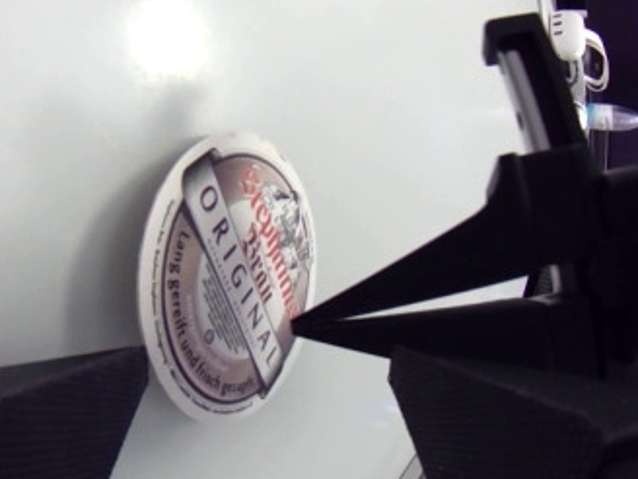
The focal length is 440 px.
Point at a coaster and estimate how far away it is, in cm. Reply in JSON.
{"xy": [228, 275], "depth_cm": 14.1}
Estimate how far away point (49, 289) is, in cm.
11.0
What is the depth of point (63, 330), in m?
0.114
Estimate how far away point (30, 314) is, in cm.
10.7
